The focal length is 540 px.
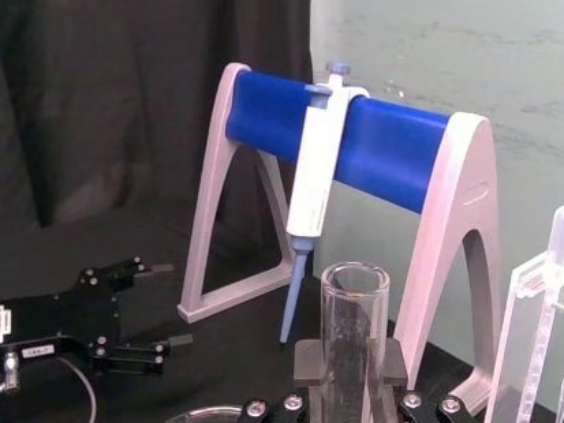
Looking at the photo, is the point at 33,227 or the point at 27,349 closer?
the point at 27,349

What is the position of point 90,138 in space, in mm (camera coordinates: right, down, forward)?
(-293, -113, 835)

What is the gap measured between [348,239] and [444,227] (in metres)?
0.745

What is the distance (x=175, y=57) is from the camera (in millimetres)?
854

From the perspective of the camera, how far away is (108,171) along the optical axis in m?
0.871

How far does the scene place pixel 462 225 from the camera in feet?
1.185

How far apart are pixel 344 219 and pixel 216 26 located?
0.446 meters

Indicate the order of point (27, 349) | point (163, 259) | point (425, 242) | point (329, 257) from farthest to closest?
point (329, 257) > point (163, 259) > point (27, 349) > point (425, 242)

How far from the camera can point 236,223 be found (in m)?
1.053

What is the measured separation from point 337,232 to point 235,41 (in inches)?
17.39

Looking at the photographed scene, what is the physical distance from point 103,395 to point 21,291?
0.237 meters

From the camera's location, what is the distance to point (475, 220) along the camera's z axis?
37.0 cm

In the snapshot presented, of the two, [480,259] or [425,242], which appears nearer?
[425,242]

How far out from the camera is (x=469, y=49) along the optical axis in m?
0.746

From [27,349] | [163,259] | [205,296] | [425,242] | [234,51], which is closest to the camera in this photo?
[425,242]

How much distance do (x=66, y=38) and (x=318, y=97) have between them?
51.4cm

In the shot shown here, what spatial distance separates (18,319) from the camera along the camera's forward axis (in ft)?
1.346

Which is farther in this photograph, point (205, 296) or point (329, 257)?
point (329, 257)

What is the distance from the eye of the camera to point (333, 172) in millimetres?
432

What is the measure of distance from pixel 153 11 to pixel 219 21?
0.355 ft

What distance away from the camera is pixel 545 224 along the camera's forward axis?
74.9 cm

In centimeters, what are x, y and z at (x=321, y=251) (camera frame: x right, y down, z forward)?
(8.7, 8.7, 117.1)

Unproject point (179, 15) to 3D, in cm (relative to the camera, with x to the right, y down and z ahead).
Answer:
(-15.9, -30.5, 82.9)
